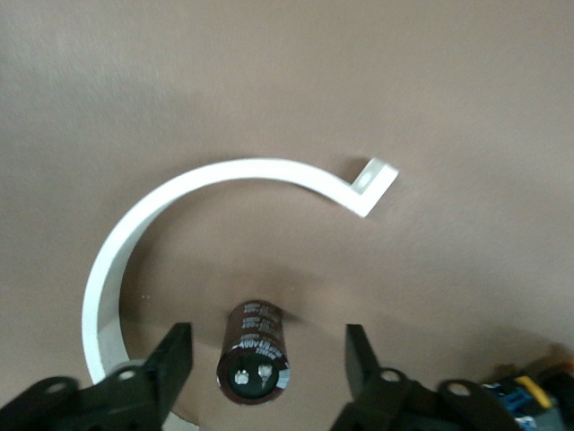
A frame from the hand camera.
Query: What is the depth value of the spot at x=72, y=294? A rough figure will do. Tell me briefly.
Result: Roughly 174 mm.
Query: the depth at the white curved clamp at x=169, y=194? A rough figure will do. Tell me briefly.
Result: Roughly 145 mm from the viewpoint.
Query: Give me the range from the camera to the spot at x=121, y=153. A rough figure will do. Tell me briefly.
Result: The depth is 166 mm.
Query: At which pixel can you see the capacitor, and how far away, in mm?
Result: x=255, y=352, 139 mm
